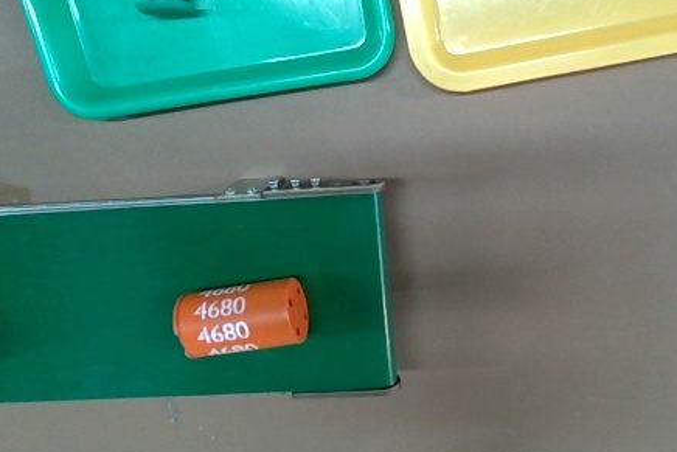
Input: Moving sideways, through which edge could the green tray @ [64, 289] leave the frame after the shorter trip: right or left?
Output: Left.
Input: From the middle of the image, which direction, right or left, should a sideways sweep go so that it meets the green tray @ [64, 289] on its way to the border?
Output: Left.
